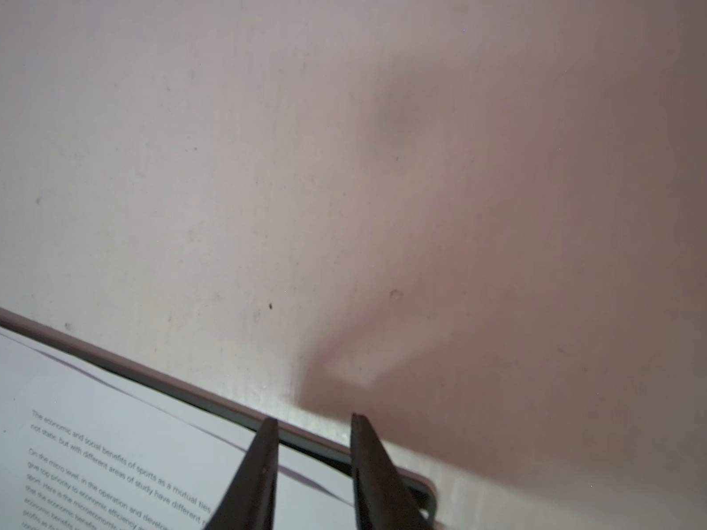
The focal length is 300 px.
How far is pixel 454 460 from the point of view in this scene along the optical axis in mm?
98

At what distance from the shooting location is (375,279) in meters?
0.10

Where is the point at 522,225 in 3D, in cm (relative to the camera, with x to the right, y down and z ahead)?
(4.6, -1.0, 9.0)

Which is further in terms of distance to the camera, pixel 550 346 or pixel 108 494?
pixel 108 494

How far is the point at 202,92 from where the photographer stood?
3.93 inches

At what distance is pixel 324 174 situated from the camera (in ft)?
0.32

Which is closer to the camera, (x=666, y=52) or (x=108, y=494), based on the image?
(x=666, y=52)

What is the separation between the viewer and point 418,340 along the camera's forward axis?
0.10 metres

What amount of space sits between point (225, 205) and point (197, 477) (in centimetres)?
10.2

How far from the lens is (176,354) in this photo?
110 millimetres

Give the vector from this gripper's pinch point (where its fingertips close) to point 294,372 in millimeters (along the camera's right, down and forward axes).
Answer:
(-7, -14, 10)

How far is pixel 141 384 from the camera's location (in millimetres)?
113

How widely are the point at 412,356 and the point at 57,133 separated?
6.48 inches

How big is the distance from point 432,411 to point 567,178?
73 mm

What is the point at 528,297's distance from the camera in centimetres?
9.1

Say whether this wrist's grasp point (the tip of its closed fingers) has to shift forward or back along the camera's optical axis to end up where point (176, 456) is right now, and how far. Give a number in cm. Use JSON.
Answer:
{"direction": "forward", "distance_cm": 1.9}

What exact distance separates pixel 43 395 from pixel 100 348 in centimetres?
4.4

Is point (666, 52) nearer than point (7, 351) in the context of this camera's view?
Yes

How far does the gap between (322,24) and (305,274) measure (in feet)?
0.25

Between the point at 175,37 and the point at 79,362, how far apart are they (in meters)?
0.13

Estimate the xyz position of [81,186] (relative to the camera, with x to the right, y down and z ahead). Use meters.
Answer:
(-0.114, -0.031, 0.110)

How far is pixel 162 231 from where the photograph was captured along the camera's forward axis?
0.11 m

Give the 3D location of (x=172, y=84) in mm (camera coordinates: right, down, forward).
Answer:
(-67, -62, 101)

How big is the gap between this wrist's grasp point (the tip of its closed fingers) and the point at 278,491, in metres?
0.04

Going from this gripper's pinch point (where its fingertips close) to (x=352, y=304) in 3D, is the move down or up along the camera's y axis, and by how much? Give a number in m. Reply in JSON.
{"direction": "up", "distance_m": 0.037}
